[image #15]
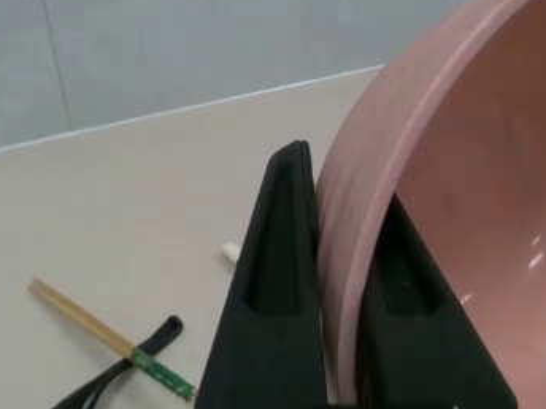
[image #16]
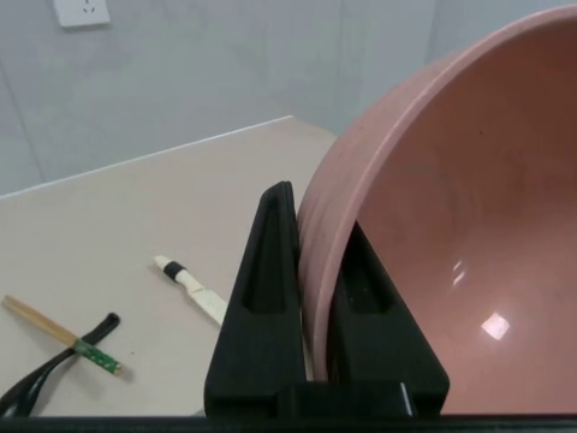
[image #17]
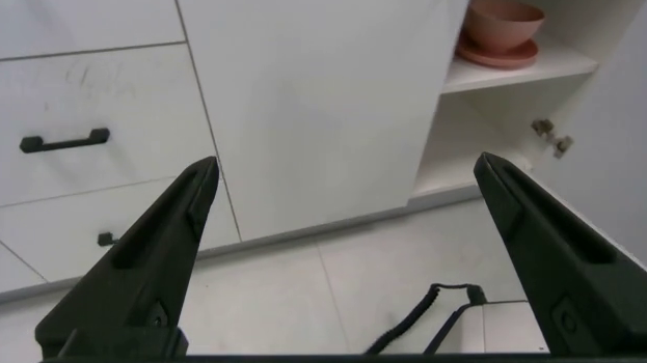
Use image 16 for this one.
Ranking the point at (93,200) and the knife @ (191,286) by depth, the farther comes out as the point at (93,200).
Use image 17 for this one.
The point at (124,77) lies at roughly 0.407 metres from the camera.
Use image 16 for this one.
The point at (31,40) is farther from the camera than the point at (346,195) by 0.528 metres.
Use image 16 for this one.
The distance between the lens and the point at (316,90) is 1.078 metres.
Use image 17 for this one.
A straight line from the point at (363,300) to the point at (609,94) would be 0.640 metres long.
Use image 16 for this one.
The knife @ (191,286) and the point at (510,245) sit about 0.403 metres from each other.
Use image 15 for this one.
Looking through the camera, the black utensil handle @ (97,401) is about 0.397 metres away.
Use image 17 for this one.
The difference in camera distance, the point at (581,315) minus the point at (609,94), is -0.581 metres.
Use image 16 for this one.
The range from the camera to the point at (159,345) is 0.426 metres.
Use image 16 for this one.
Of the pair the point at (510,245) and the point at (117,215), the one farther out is the point at (117,215).
